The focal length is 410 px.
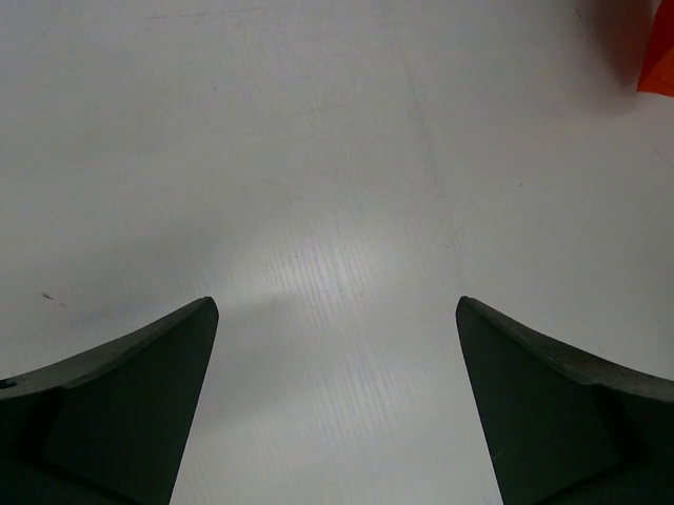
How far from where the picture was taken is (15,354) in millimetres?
253

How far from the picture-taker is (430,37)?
1.176 feet

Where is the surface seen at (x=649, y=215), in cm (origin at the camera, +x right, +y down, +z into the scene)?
(32.1, -4.6, 42.3)

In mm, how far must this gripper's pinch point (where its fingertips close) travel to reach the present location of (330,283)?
166

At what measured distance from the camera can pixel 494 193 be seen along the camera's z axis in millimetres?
366

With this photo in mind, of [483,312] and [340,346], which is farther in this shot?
[340,346]

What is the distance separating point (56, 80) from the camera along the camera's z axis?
0.888 ft

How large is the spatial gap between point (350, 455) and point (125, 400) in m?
0.258

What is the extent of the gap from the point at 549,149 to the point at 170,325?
0.388m

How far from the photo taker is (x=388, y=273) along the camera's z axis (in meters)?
0.330

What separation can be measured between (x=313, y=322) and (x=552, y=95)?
0.316 meters

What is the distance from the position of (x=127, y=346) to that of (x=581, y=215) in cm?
41.6

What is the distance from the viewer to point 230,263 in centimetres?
29.5

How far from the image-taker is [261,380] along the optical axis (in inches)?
11.64

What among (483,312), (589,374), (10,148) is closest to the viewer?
(589,374)

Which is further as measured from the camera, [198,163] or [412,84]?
[412,84]

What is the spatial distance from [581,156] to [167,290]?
1.287ft

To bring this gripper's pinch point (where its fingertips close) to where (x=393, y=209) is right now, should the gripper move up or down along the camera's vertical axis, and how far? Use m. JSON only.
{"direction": "up", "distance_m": 0.057}

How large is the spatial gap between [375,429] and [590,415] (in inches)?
10.59

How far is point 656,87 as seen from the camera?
1.315 ft

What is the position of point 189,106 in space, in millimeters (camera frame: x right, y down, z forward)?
(-108, -109, 294)

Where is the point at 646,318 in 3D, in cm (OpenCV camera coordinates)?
(31.0, 6.0, 41.3)

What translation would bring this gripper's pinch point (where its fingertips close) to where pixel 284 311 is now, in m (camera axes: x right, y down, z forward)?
(-0.038, 0.022, 0.154)

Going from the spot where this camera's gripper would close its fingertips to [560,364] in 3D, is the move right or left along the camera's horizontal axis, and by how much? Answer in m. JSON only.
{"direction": "right", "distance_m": 0.048}

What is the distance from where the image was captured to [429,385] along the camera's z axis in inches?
13.17

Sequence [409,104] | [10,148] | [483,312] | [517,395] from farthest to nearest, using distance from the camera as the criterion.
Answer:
1. [409,104]
2. [10,148]
3. [483,312]
4. [517,395]

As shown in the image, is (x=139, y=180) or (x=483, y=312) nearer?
(x=483, y=312)
